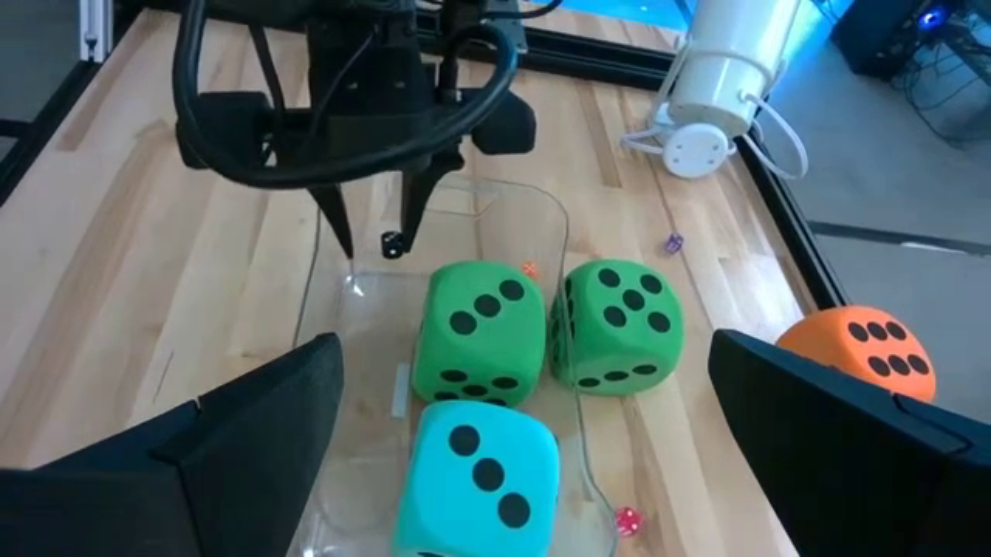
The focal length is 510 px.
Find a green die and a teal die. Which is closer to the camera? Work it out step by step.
Green die: pixel (480, 347), depth ≈ 30.4 cm
Teal die: pixel (483, 480), depth ≈ 26.0 cm
Comparison: 26.0 < 30.4
Answer: teal die
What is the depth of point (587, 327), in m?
0.35
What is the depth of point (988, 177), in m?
2.66
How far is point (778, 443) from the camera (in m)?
0.09
